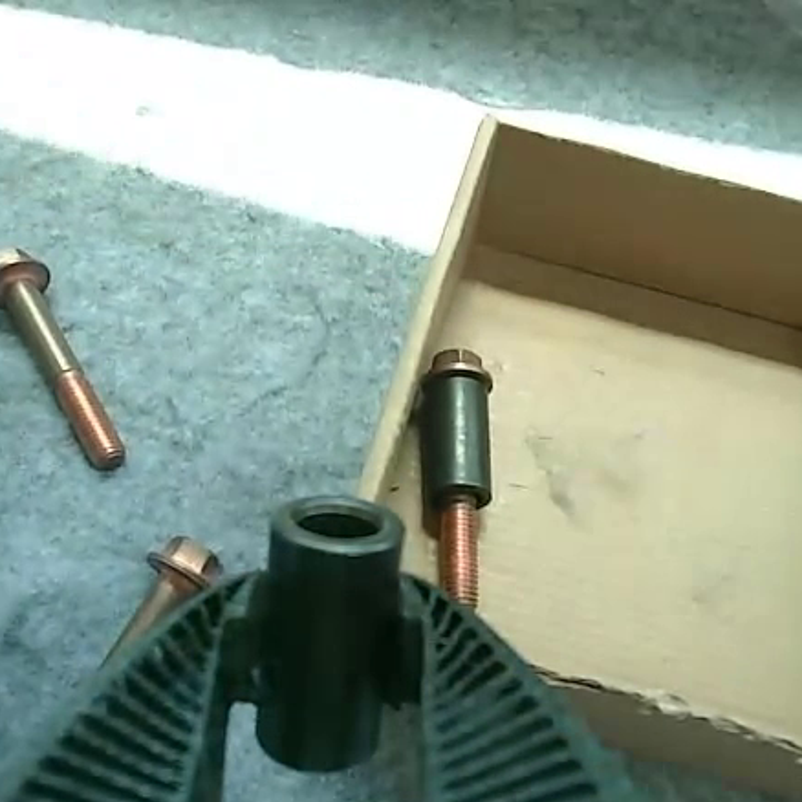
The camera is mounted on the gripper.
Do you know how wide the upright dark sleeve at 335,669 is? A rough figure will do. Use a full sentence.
A gripper closing on the upright dark sleeve at 335,669 needs an opening of about 21 millimeters.
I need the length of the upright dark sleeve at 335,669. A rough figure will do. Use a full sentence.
The length of the upright dark sleeve at 335,669 is about 39 millimeters.
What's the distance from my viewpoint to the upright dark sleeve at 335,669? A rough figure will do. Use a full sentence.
The upright dark sleeve at 335,669 appears at a camera distance of 114 millimeters.
